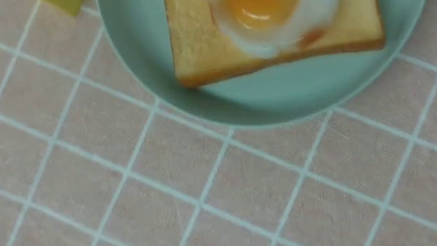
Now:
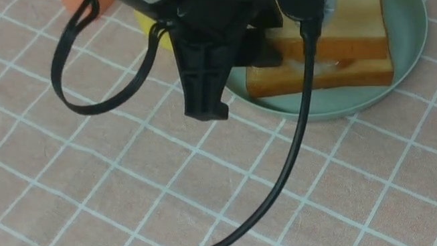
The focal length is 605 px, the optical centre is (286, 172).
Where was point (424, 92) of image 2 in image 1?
[432, 53]
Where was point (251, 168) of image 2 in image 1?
[202, 195]
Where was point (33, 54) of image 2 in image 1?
out of view
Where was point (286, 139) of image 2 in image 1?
[244, 146]
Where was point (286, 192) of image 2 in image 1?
[251, 228]
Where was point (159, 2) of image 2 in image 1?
moved
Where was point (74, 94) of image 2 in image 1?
out of view
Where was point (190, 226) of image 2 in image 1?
out of view
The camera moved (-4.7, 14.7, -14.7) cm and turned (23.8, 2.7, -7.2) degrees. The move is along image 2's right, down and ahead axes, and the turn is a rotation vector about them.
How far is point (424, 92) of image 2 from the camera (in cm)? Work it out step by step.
In image 1: (432, 53)
Lens distortion: small
With the camera's turn undone = (432, 53) rotated by (-23.8, -2.7, 7.2) degrees = (401, 325)
Parallax in y = 325 - 92 = 233 px
Pixels from centre = 325 - 172 = 153 px
Depth = (focal length * move down - pixels from centre * move ahead) / parallax = (605 * 14.7 - 153 * (-14.7)) / 233 = (8893.5 - (-2249.1)) / 233 = 11142.6 / 233 = 47.8 cm
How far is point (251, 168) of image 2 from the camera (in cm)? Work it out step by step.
In image 1: (202, 195)
Lens distortion: small
With the camera's turn undone = (202, 195) rotated by (-23.8, -2.7, 7.2) degrees = (142, 453)
Parallax in y = 453 - 168 = 285 px
Pixels from centre = 453 - 172 = 281 px
Depth = (focal length * move down - pixels from centre * move ahead) / parallax = (605 * 14.7 - 281 * (-14.7)) / 285 = (8893.5 - (-4130.7)) / 285 = 13024.2 / 285 = 45.7 cm
